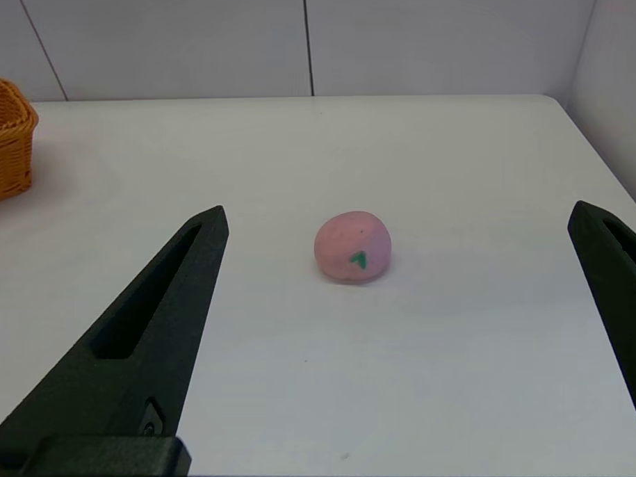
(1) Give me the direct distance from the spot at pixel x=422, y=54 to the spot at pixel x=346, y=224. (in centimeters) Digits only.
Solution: 39.2
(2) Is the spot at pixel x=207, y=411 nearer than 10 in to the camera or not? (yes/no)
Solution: no
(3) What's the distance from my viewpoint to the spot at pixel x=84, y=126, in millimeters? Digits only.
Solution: 666
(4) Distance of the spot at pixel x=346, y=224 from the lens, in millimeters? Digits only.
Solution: 414
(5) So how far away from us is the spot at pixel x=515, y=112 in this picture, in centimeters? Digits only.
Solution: 68.3
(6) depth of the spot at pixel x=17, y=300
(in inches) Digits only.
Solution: 16.2
